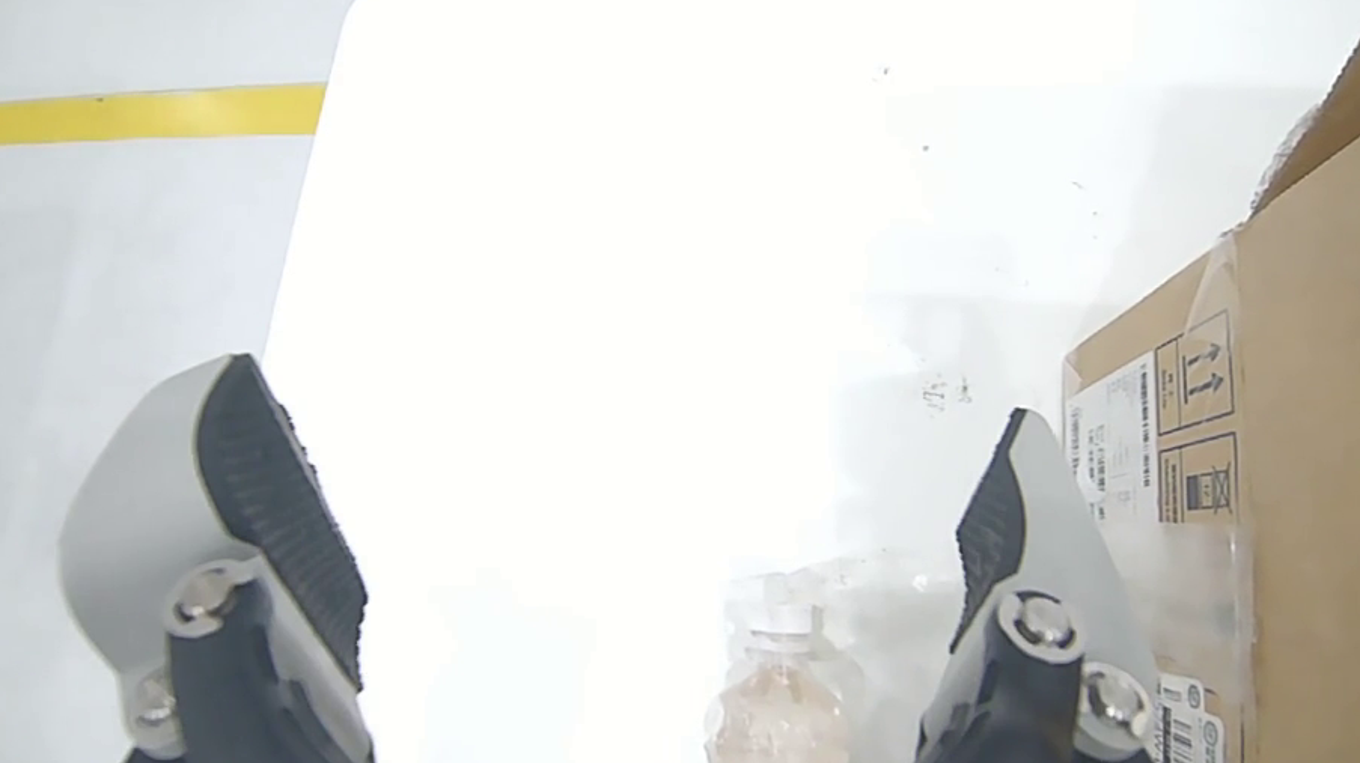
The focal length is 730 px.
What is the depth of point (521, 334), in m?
0.423
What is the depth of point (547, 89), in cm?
46.4
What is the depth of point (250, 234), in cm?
123.3
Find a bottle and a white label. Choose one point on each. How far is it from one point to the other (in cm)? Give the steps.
Bottle: at (779, 747), depth ≈ 32.0 cm
White label: at (1113, 416), depth ≈ 29.3 cm
Difference in the image plane ≈ 20.0 cm
Depth difference = 32.0 − 29.3 = 2.7 cm
Total distance = √(difference in the image plane² + depth difference²) = √(20.0² + 2.7²) = 20.2 cm
